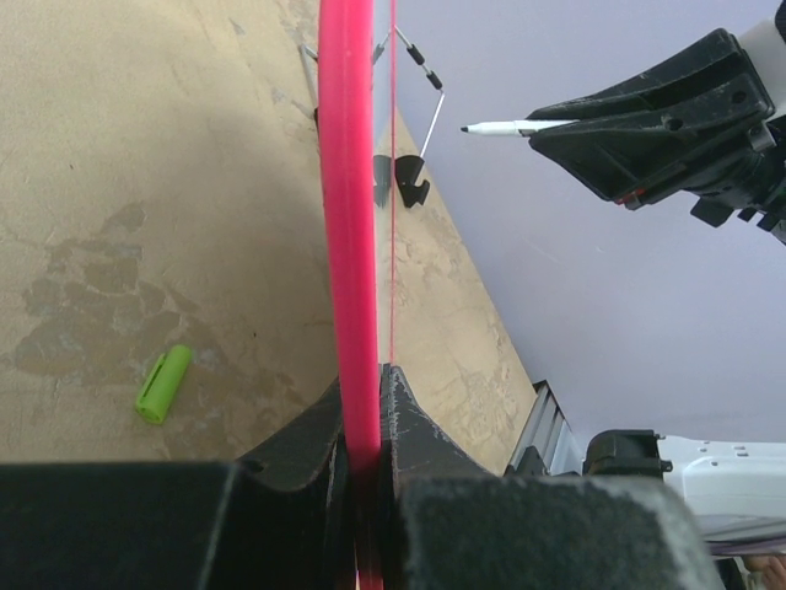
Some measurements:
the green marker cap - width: 0.6 inches
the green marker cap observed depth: 9.0 inches
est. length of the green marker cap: 1.6 inches
